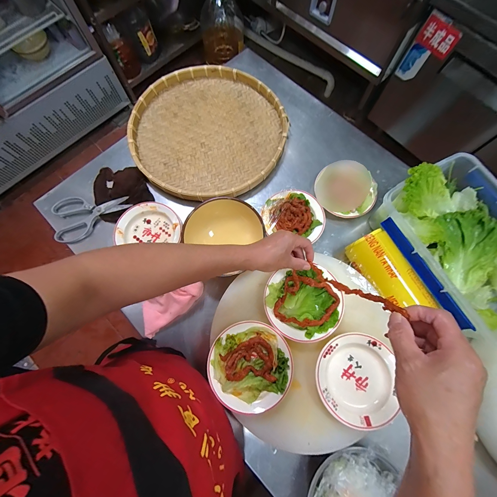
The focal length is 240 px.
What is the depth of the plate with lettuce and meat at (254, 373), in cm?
46.2
